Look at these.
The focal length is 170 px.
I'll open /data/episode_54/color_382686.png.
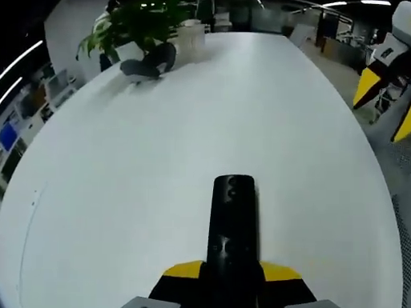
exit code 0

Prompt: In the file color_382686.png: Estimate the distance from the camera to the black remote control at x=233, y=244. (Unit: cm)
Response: 10.0 cm.

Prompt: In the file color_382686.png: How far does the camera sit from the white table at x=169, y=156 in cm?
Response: 20.1 cm.

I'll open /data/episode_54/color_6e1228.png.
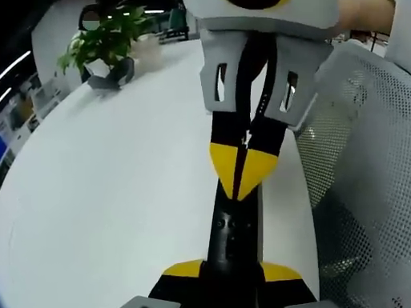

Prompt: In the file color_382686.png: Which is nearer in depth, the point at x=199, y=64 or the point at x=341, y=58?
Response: The point at x=199, y=64.

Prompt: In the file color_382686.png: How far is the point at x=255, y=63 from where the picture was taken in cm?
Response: 41.1 cm.

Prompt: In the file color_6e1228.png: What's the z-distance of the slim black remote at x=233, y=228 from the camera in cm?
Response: 12.4 cm.

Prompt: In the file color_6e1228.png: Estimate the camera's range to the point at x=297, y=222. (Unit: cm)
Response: 12.6 cm.

